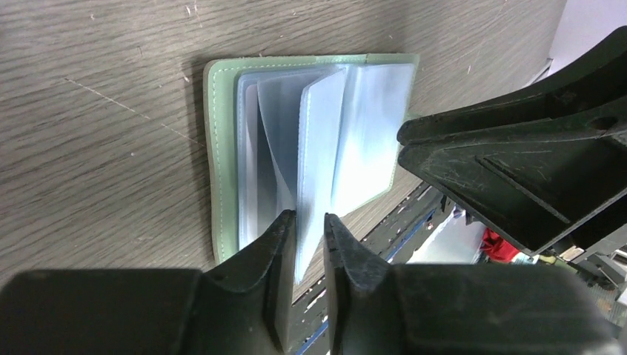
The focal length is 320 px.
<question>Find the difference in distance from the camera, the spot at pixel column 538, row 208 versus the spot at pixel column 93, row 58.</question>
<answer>6.2 centimeters</answer>
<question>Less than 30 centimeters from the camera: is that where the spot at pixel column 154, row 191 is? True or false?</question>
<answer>true</answer>
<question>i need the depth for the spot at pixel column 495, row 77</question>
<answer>37.8 centimeters</answer>
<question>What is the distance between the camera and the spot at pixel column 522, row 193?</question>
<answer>15.5 centimeters</answer>
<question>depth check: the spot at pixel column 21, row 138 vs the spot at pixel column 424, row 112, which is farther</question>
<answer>the spot at pixel column 424, row 112</answer>
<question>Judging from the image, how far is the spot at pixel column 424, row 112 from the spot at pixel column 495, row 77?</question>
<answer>17.4 centimeters</answer>
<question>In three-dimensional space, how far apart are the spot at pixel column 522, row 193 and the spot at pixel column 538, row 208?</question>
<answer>1.1 centimeters</answer>
